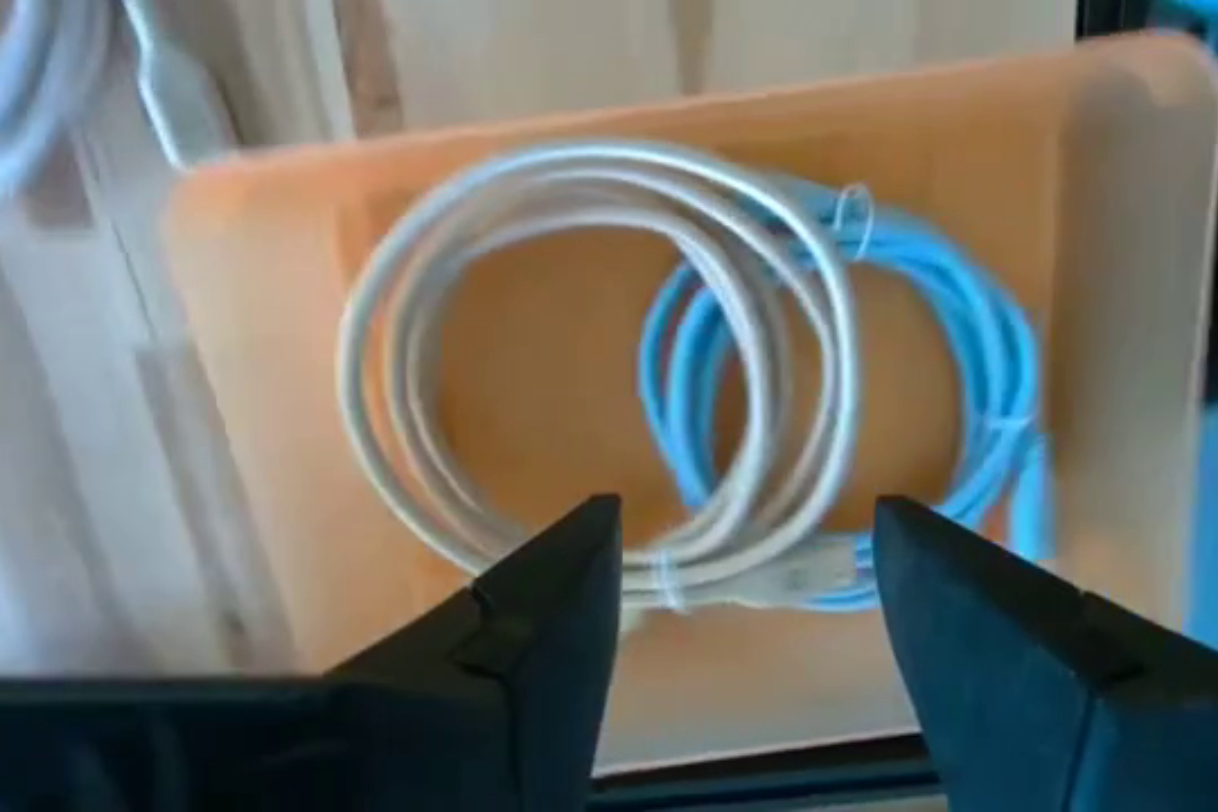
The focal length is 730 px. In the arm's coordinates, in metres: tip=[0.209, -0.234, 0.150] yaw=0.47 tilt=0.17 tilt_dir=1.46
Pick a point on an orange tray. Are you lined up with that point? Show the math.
Orange tray: at (1128, 339)
Spot straight below the gripper: (677, 389)
Gap right in the picture: about 0.130 m
Gap up in the picture: about 0.018 m
Picture right, in the arm's axes = (cos(yaw), sin(yaw)) = (cos(0.47), sin(0.47)) = (0.892, 0.453)
Picture up, in the arm's axes = (-sin(yaw), cos(yaw)) = (-0.453, 0.892)
Move = gap right * picture right + gap up * picture up = 0.130 * (0.892, 0.453) + 0.018 * (-0.453, 0.892) = (0.108, 0.075) m
Goal = tip + move = (0.209, -0.234) + (0.108, 0.075) = (0.317, -0.159) m
Distance to move = sqrt(0.108^2 + 0.075^2) = 0.131 m
Lined up (within 0.02 m)? 0.131 >= 0.02, so no
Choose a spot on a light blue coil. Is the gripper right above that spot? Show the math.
Light blue coil: at (959, 429)
Spot straight below the gripper: (677, 389)
Gap right in the picture: about 0.099 m
Gap up in the picture: about -0.017 m
Picture right, in the arm's axes = (cos(yaw), sin(yaw)) = (cos(0.47), sin(0.47)) = (0.892, 0.453)
Picture up, in the arm's axes = (-sin(yaw), cos(yaw)) = (-0.453, 0.892)
Move = gap right * picture right + gap up * picture up = 0.099 * (0.892, 0.453) + (-0.017) * (-0.453, 0.892) = (0.096, 0.030) m
Goal = tip + move = (0.209, -0.234) + (0.096, 0.030) = (0.305, -0.204) m
Distance to move = sqrt(0.096^2 + 0.030^2) = 0.101 m
Lined up (within 0.02 m)? 0.101 >= 0.02, so no
